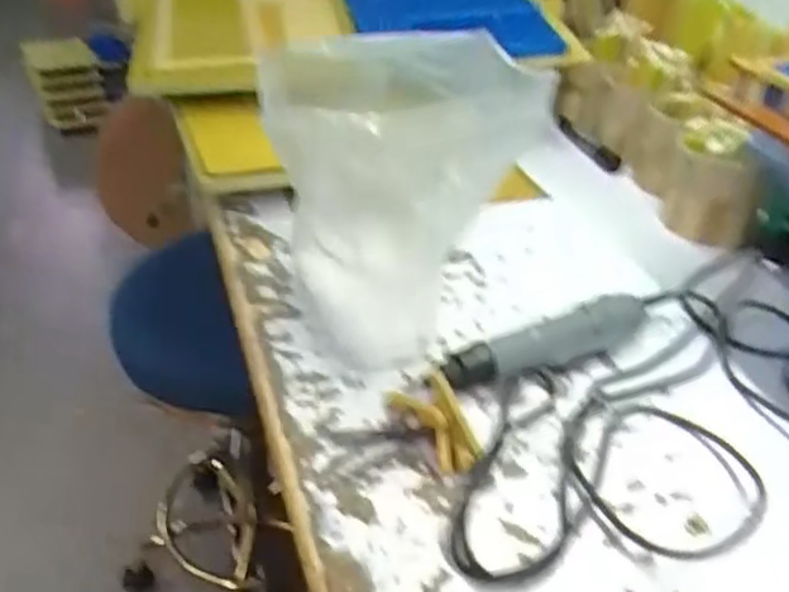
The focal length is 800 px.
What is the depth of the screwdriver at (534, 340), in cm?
63.5
